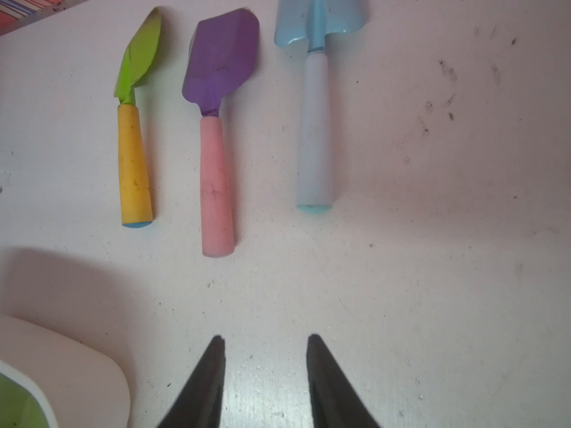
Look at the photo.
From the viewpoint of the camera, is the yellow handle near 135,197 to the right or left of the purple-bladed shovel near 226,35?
left

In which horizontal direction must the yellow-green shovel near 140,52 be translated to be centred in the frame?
right

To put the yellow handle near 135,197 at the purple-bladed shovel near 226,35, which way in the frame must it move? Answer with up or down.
up

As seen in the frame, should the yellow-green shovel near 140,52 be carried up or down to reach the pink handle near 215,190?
down

